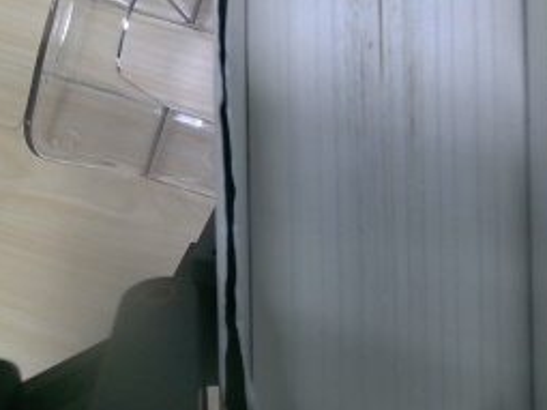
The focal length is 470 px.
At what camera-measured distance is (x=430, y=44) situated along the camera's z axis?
6.0 cm

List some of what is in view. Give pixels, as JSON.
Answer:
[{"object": "clear plastic rack", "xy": [116, 69]}]

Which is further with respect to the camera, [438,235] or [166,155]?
[166,155]

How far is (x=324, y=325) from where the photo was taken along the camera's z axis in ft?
0.215

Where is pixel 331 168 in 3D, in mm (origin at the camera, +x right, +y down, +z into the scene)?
(8, -5, 64)

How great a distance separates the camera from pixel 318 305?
66mm

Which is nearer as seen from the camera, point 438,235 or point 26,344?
point 438,235

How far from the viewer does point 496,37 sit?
0.192ft

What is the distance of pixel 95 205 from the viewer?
313 mm

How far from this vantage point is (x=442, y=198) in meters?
0.061

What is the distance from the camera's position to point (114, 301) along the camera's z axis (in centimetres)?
31.2

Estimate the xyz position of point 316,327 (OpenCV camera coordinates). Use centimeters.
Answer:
(0.6, 1.7, 6.6)

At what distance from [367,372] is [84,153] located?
28.9 cm

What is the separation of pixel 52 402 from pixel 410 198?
5.6cm

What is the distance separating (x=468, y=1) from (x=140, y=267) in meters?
0.281

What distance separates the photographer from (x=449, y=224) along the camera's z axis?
61 millimetres

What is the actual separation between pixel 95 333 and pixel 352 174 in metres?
0.294
